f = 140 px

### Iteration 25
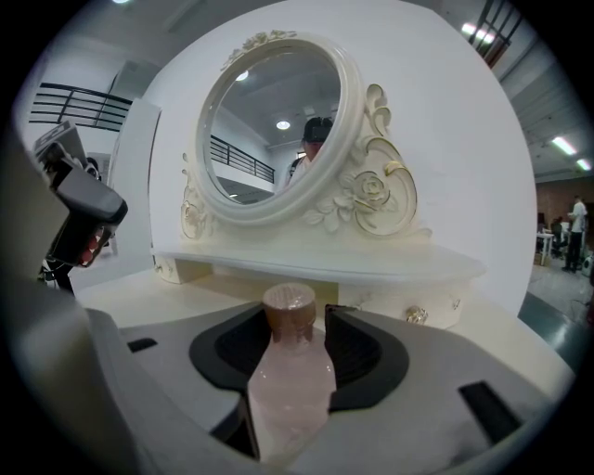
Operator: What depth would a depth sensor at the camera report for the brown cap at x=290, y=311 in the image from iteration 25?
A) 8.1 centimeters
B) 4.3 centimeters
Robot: A) 8.1 centimeters

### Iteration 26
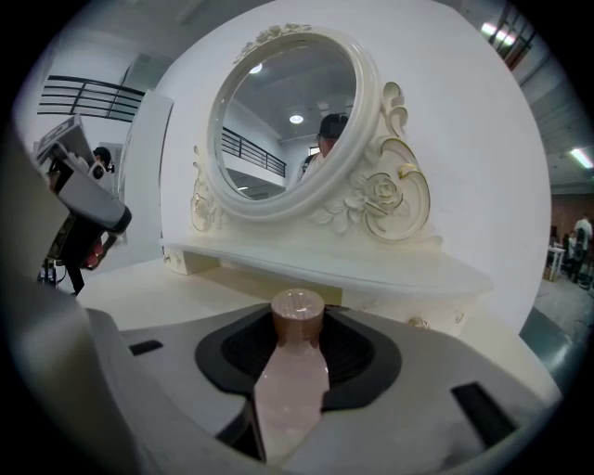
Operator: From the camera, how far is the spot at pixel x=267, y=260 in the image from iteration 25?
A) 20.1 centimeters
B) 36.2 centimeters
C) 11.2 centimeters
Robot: A) 20.1 centimeters
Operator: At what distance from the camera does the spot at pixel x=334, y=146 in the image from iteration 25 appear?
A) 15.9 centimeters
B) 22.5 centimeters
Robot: B) 22.5 centimeters

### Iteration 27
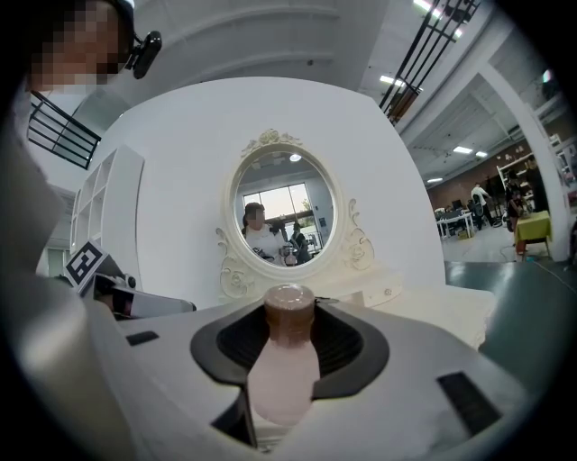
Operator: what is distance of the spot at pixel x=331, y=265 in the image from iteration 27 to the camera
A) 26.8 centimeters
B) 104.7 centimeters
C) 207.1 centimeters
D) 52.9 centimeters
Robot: D) 52.9 centimeters
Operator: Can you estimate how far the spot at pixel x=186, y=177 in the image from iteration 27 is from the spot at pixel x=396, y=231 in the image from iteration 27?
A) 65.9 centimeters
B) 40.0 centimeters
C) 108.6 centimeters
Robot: C) 108.6 centimeters
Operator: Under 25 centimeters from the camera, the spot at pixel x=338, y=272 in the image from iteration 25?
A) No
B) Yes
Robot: B) Yes
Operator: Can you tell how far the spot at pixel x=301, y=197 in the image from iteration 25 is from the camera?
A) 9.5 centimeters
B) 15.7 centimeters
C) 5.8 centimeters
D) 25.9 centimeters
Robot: D) 25.9 centimeters
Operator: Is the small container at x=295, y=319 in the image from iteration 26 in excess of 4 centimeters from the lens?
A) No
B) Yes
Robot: B) Yes
